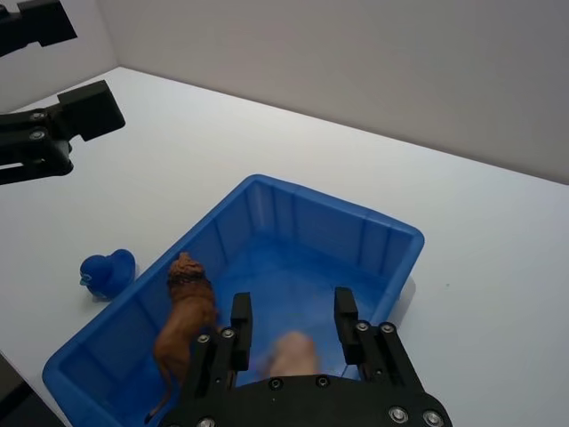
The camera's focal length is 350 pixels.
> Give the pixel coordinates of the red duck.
no red duck visible
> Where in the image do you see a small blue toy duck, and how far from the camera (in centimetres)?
x=109, y=271, 33.1 cm
